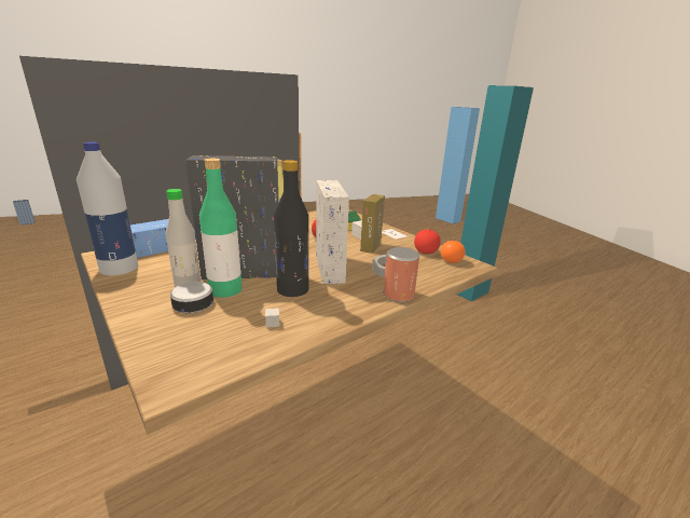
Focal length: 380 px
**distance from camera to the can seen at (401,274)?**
83.3cm

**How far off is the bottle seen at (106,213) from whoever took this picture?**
87.4cm

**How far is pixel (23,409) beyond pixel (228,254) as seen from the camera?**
65.3cm

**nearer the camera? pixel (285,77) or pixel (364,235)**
Pixel (364,235)

